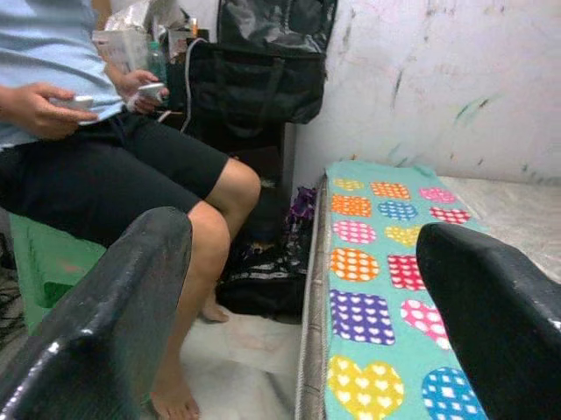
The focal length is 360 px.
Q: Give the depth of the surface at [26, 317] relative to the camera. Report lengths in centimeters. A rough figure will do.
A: Depth: 83 centimeters.
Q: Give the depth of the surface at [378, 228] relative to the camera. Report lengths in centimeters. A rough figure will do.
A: Depth: 97 centimeters.
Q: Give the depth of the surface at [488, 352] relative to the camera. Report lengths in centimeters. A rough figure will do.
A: Depth: 7 centimeters.
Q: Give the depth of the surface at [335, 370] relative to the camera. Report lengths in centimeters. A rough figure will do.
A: Depth: 54 centimeters.
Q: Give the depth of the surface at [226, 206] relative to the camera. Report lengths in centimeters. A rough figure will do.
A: Depth: 91 centimeters.
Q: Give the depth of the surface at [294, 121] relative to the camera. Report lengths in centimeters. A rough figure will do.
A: Depth: 110 centimeters.
